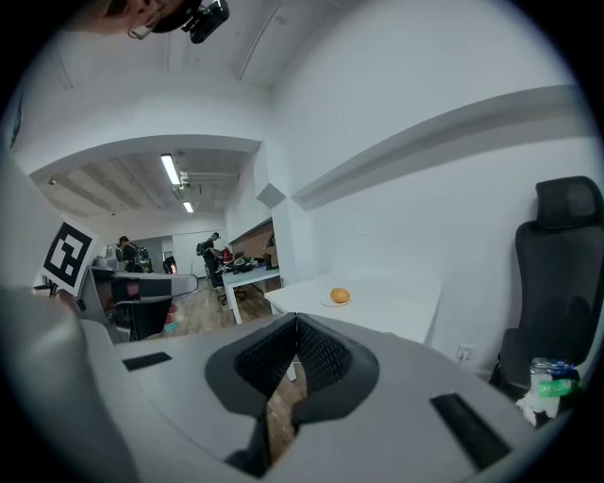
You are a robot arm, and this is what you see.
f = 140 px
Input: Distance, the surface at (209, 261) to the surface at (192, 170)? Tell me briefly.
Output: The 3D distance between the surface at (209, 261) and the surface at (192, 170) comes to 238cm.
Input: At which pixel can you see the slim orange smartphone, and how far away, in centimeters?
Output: I can't find the slim orange smartphone in this picture.
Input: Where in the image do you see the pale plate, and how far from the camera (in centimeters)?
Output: (326, 303), 63cm
